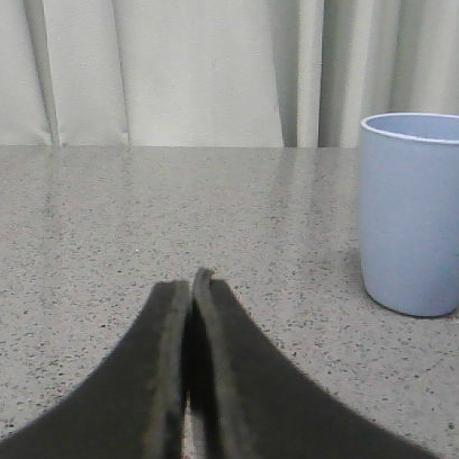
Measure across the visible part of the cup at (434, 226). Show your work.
Physical size: about 12.0 cm
Opposite edges: (432, 316), (438, 114)
Size in pixels = sqrt((438 - 432)^2 + (316 - 114)^2) = 202 px
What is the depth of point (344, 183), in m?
0.554
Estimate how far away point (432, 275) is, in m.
0.301
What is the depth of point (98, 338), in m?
0.294
